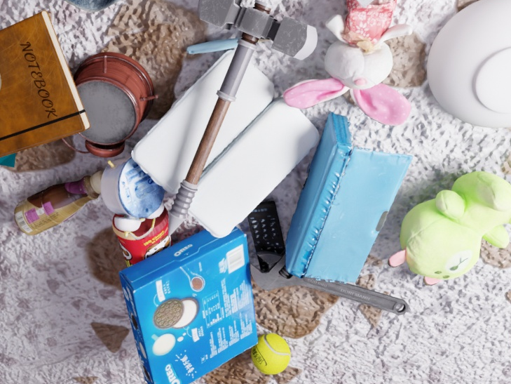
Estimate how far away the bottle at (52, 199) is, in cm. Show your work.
Endpoints: (15, 221), (100, 182)
Real size ≈ 14.5 cm
Apparent size = √((100 - 15)² + (221 - 182)²) = 94 px
Focal length ≈ 640 px
Depth = focal length · real size / apparent size = 640 · 14.5 / 94 = 98.7 cm
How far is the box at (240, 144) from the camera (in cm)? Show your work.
Endpoints: (165, 191), (272, 83)
Real size ≈ 20.5 cm
Apparent size = √((272 - 165)² + (191 - 83)²) = 152 px
Depth = focal length · real size / apparent size = 640 · 20.5 / 152 = 86.3 cm
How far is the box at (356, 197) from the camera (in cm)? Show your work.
Endpoints: (345, 117), (289, 273)
Real size ≈ 23.2 cm
Apparent size = √((345 - 289)² + (273 - 117)²) = 166 px
Depth = focal length · real size / apparent size = 640 · 23.2 / 166 = 89.4 cm
